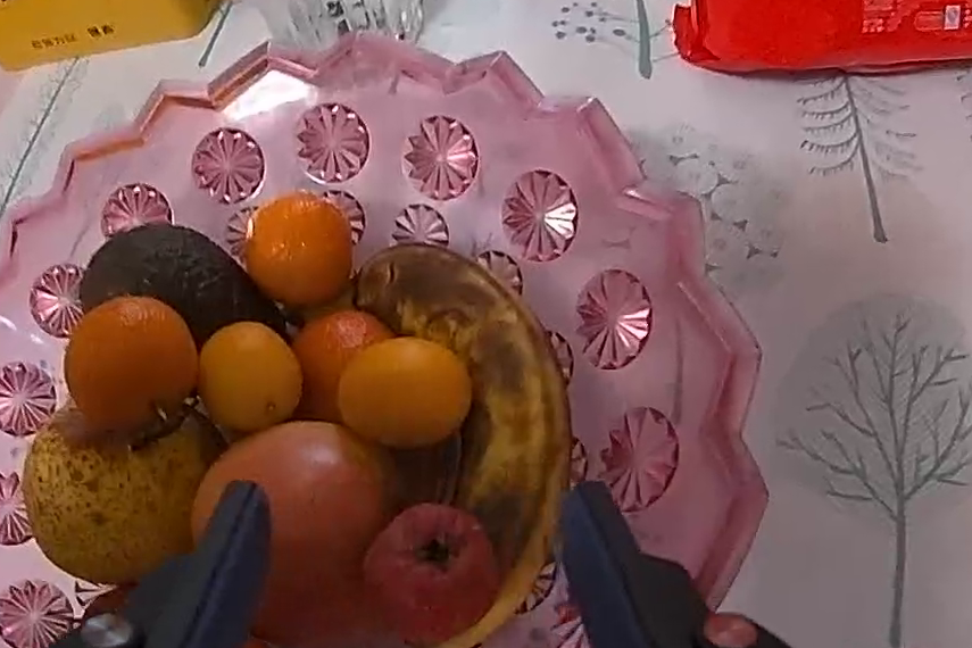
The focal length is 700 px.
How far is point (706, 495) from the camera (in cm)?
15.4
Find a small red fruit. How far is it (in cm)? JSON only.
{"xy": [428, 566], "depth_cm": 15.2}
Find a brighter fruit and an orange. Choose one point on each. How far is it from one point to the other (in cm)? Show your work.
Brighter fruit: pixel (403, 392), depth ~ 18.5 cm
Orange: pixel (296, 248), depth ~ 22.9 cm
Difference across the image ~ 5.6 cm
Depth difference = 22.9 - 18.5 = 4.4 cm
Total distance = sqrt(difference across the image**2 + depth difference**2) = sqrt(5.6**2 + 4.4**2) = 7.1 cm
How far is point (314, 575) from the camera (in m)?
0.170
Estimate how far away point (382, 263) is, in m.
0.234
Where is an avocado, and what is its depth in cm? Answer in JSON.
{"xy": [175, 264], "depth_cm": 21.9}
